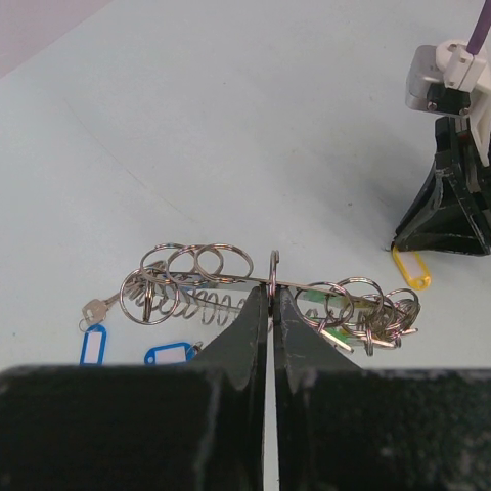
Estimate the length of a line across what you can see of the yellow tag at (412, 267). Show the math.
Actual size: about 4.0 cm
Endpoints: (403, 251), (424, 289)
Size in pixels = sqrt((424 - 403)^2 + (289 - 251)^2) = 43 px
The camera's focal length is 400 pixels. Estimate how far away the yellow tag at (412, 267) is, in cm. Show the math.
Depth = focal length * actual size / size in pixels = 400 * 4.0 / 43 = 37.2 cm
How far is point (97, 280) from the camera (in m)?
0.41
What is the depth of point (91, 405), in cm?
3.3
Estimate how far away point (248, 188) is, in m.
0.43
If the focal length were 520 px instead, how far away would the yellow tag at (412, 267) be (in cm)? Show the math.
Depth = focal length * actual size / size in pixels = 520 * 4.0 / 43 = 48.4 cm
